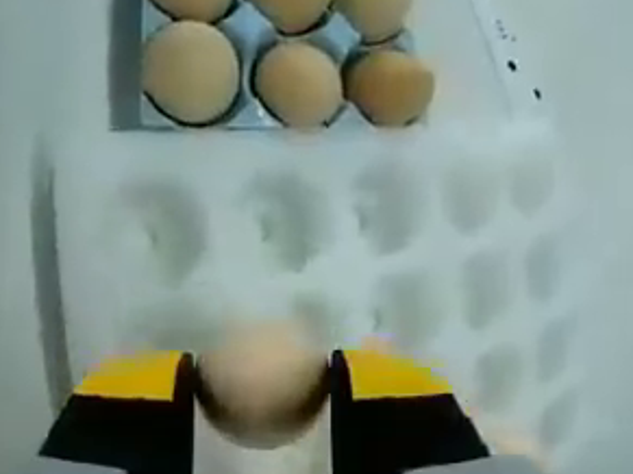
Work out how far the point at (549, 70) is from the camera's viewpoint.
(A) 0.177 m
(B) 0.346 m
(B) 0.346 m
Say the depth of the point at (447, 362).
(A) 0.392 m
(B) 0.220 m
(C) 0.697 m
(B) 0.220 m
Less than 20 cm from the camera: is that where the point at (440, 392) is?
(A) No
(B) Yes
(B) Yes
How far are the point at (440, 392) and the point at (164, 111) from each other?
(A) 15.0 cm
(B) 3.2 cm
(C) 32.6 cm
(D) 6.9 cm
(A) 15.0 cm
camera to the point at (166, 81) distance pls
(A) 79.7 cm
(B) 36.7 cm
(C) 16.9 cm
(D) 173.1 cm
(C) 16.9 cm
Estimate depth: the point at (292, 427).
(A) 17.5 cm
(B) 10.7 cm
(B) 10.7 cm
